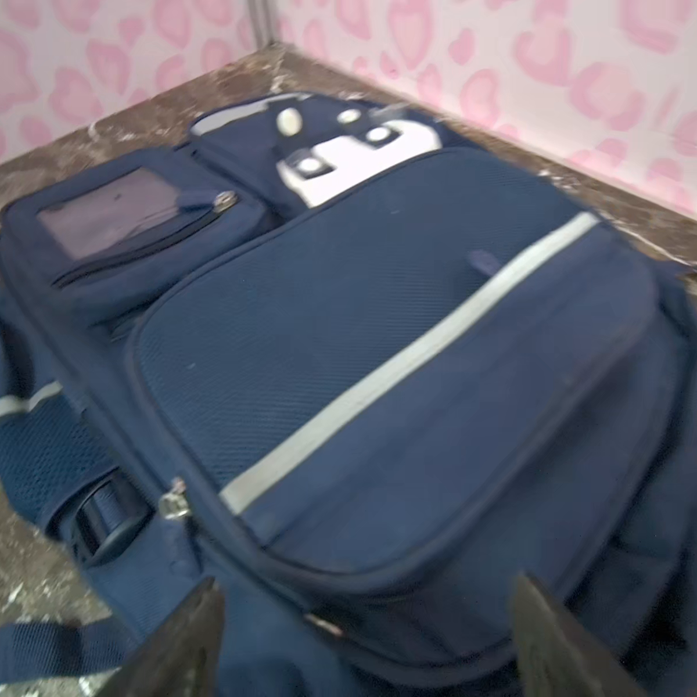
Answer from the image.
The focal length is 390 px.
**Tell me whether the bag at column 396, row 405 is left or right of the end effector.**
Right!

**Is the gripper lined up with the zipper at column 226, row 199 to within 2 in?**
nope

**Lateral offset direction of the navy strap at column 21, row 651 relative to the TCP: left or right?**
Left.

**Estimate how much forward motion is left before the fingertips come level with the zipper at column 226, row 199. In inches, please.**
The zipper at column 226, row 199: 7.5 in.

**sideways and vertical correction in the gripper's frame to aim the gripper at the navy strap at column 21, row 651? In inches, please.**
The alignment correction needed for the navy strap at column 21, row 651 in the gripper's own frame is 6.7 in to the left and 5.0 in down.

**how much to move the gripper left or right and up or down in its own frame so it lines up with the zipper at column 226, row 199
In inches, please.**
To line the gripper up with the zipper at column 226, row 199 in its own frame, it should move 3.2 in to the left and 2.2 in up.

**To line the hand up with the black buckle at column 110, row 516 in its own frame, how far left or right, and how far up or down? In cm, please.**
Shift 11.8 cm to the left and 6.2 cm down.

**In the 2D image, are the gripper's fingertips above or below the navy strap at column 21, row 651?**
The gripper's fingertips appear above the navy strap at column 21, row 651 in the 2D image.

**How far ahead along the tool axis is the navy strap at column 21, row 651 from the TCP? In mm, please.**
51 mm more.

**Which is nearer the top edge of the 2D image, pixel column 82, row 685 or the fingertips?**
The fingertips are closer to the top edge than pixel column 82, row 685.

